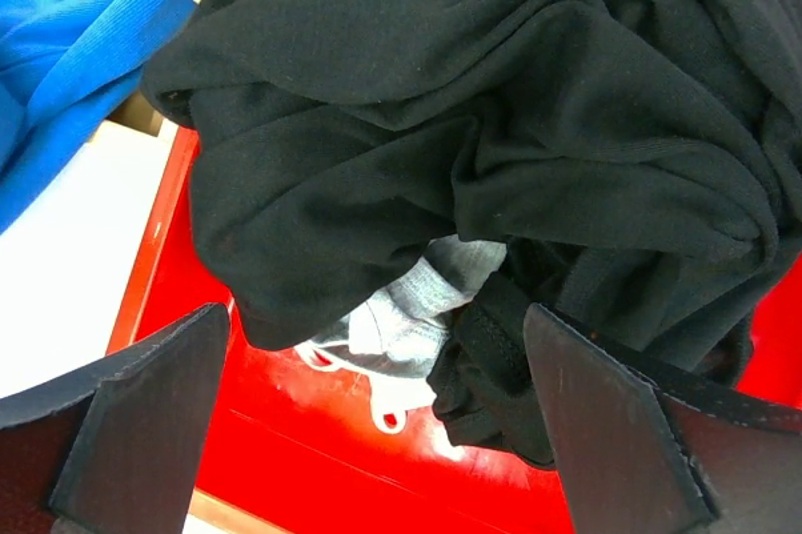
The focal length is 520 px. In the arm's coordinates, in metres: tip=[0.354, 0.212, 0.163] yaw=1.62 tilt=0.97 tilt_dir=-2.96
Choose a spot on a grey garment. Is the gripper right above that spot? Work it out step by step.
Grey garment: at (395, 336)
Where the gripper would land: (408, 310)
Gap right in the image ≈ -0.007 m
Gap up in the image ≈ -0.011 m
Image right, in the arm's axes = (cos(yaw), sin(yaw)) = (cos(1.62), sin(1.62)) = (-0.049, 0.999)
Image up, in the arm's axes = (-sin(yaw), cos(yaw)) = (-0.999, -0.049)
Move = gap right × image right + gap up × image up = -0.007 × (-0.049, 0.999) + (-0.011) × (-0.999, -0.049) = (0.011, -0.006) m
Target = tip + move = (0.354, 0.212) + (0.011, -0.006) = (0.365, 0.206) m
Distance to move = √(0.011² + (-0.006)²) = 0.013 m
Lined up (within 0.02 m)? 0.013 < 0.02, so yes
